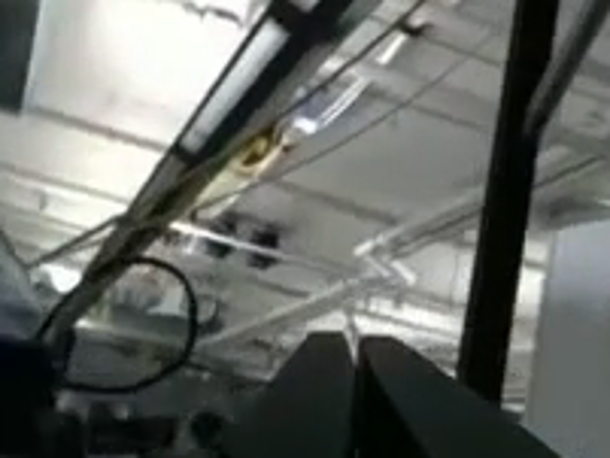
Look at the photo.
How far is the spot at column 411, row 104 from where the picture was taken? That's 415.6 cm.
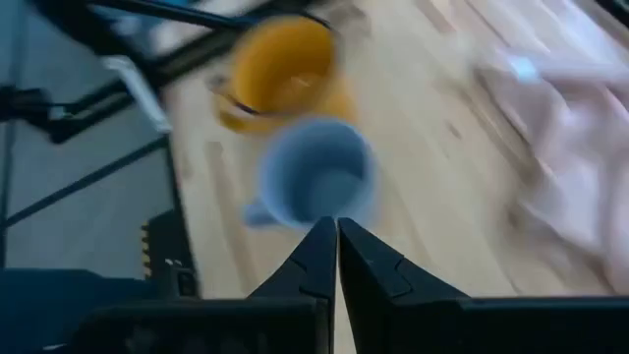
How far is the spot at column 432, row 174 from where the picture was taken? That's 45.4 cm.
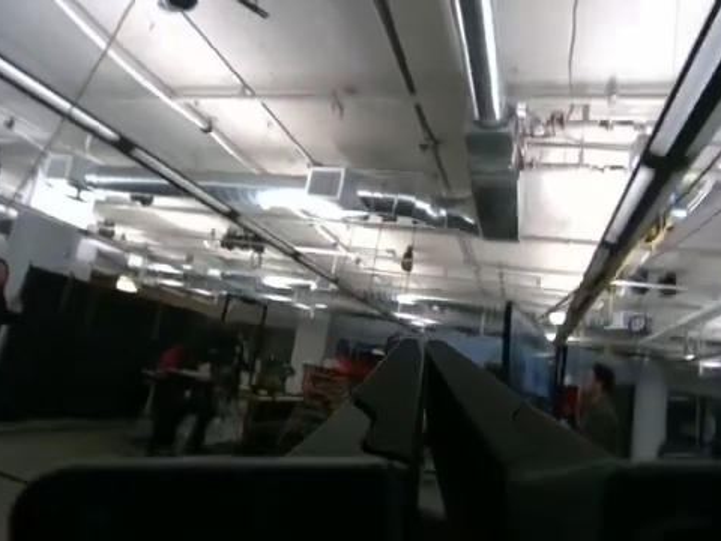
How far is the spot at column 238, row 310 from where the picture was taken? That's 485.1 cm.
